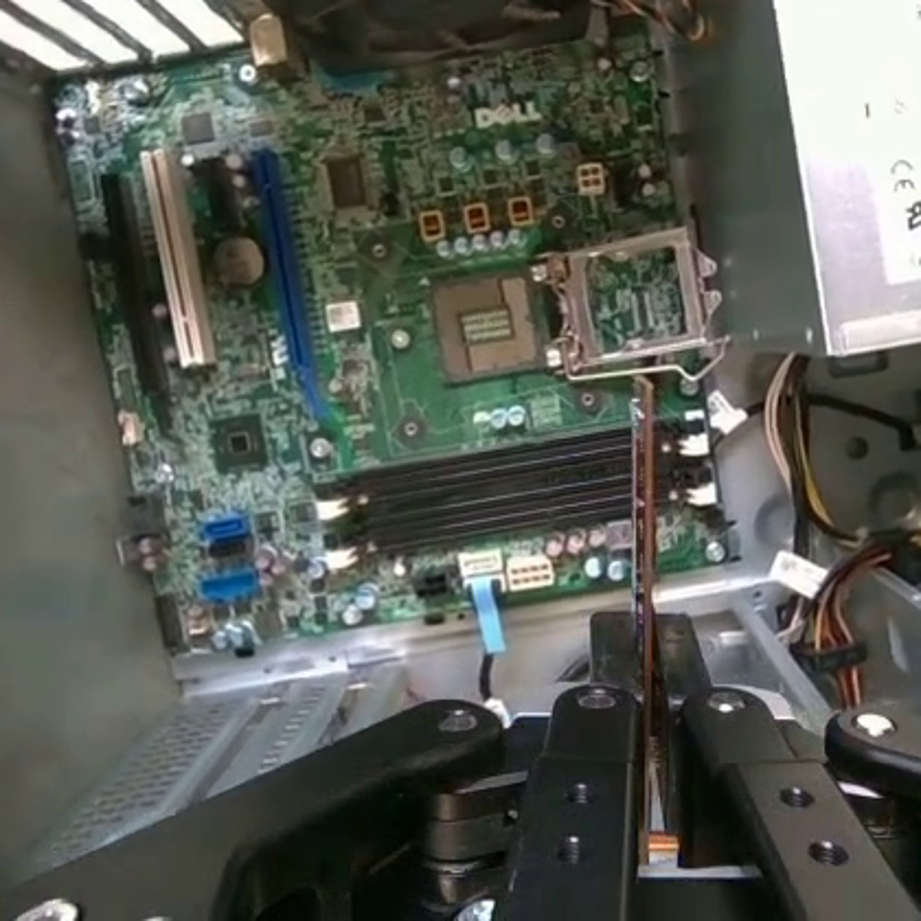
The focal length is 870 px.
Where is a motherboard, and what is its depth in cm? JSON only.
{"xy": [387, 294], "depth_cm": 36.0}
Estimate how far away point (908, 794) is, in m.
0.100
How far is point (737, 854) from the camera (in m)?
0.091
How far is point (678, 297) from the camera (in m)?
0.362
